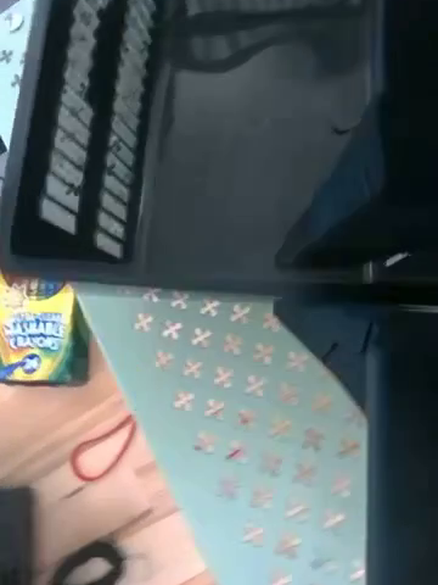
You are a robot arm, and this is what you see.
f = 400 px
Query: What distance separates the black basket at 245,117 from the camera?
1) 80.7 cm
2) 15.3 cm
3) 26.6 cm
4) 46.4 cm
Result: 2)
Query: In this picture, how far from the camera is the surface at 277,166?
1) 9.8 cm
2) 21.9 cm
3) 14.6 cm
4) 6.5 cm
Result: 3)
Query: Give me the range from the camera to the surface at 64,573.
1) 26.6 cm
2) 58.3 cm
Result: 1)
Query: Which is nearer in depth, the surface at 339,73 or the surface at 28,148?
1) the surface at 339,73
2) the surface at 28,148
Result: 2)
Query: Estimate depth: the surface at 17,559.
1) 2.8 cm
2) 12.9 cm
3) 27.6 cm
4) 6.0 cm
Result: 3)
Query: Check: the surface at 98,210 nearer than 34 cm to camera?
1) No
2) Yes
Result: 2)
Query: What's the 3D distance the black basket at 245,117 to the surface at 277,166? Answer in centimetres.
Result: 2.4 cm
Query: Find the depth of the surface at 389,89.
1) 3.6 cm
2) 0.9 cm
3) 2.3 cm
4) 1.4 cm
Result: 1)
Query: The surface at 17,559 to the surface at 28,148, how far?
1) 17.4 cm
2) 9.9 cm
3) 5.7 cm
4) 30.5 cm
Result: 4)
